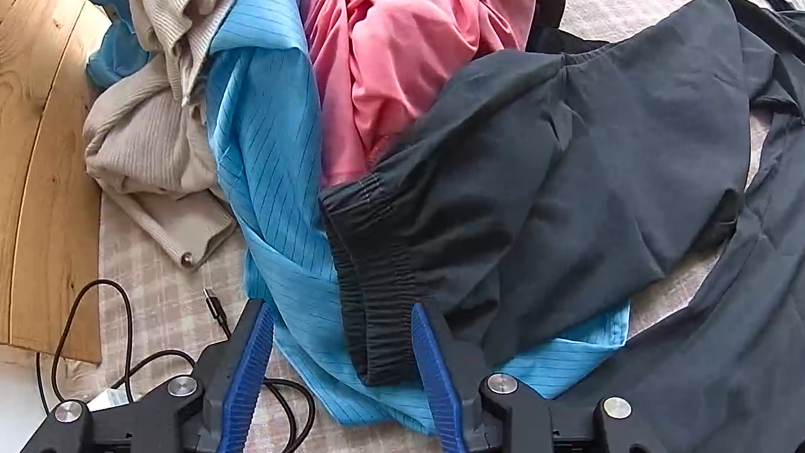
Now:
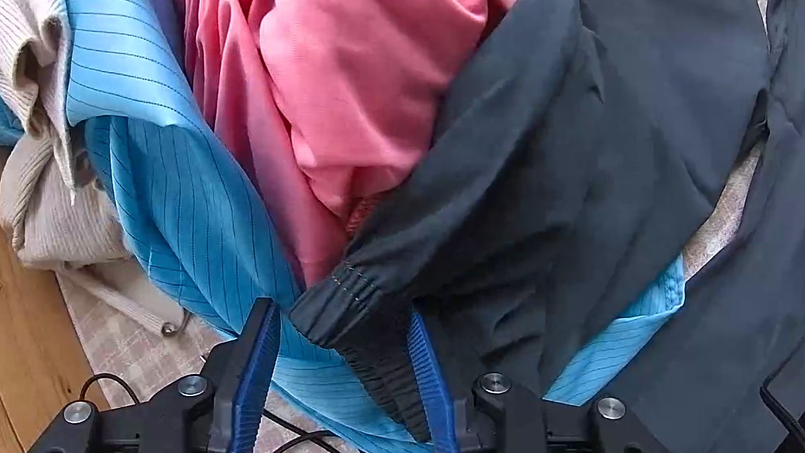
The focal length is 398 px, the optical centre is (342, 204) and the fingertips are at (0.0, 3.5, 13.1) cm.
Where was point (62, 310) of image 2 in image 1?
[94, 228]
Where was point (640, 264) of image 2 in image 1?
[587, 297]
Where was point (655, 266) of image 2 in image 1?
[602, 303]
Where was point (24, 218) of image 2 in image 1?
[108, 131]
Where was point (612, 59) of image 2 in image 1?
[595, 140]
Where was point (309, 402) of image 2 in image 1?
[286, 315]
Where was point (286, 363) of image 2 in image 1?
[283, 268]
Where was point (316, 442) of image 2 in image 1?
[272, 391]
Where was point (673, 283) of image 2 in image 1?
[617, 329]
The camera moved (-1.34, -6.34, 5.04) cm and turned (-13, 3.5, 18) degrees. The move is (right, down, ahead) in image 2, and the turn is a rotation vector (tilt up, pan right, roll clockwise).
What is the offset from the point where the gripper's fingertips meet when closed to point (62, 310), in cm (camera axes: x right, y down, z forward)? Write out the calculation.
In image 1: (94, 228)
Lens distortion: too large to triangulate
Depth by eye ~ 25.8 cm
Right of the camera ~ -22.9 cm
Down from the camera ~ 8.7 cm
From the fingertips = (right, down, depth) - fingertips = (-22.9, 8.7, 25.8) - (0.0, 3.5, 13.1) = (-22.9, 5.2, 12.7) cm
If I closed now, would that point be between the fingertips? no
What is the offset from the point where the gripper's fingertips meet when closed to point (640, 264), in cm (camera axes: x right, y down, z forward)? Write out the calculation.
In image 1: (587, 297)
Lens distortion: too large to triangulate
Depth by eye ~ 14.4 cm
Right of the camera ~ 13.8 cm
Down from the camera ~ 2.8 cm
From the fingertips = (right, down, depth) - fingertips = (13.8, 2.8, 14.4) - (0.0, 3.5, 13.1) = (13.8, -0.7, 1.3) cm
If I closed now, would that point be between the fingertips? no
